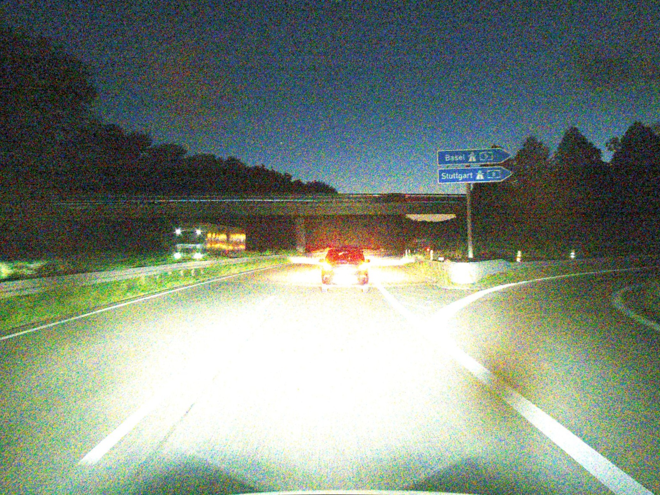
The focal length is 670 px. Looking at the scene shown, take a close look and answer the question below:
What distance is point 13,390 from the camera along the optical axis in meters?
6.91

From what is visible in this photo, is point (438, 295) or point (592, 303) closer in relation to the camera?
point (592, 303)

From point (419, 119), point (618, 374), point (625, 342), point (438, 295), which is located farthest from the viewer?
point (419, 119)

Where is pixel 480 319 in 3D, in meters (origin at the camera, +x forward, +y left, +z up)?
(14.71, -3.32, -1.50)

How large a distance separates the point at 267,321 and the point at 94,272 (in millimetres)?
6451

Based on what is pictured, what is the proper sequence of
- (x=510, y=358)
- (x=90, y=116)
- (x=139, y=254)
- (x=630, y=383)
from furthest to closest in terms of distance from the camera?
(x=90, y=116), (x=139, y=254), (x=510, y=358), (x=630, y=383)

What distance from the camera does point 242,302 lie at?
17.9 meters

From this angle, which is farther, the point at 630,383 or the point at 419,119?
the point at 419,119

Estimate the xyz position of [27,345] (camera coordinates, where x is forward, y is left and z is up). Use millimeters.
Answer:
(9889, 4491, -1387)

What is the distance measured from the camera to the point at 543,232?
49.6 meters

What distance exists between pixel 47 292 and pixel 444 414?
1114 centimetres

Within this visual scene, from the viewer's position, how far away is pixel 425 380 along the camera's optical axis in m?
7.73

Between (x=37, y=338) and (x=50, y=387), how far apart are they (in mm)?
3971

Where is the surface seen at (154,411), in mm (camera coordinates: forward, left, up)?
(6073, 1594, -1425)

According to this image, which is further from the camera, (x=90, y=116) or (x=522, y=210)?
(x=522, y=210)

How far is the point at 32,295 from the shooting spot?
1498 centimetres

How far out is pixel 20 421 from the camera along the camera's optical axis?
5.68m

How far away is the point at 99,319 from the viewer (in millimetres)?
13349

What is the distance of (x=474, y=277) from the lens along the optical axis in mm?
26746

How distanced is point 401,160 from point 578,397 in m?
27.5

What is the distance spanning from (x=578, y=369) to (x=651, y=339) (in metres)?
4.18

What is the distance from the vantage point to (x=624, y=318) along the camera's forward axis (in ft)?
51.0

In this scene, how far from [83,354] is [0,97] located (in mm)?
38465
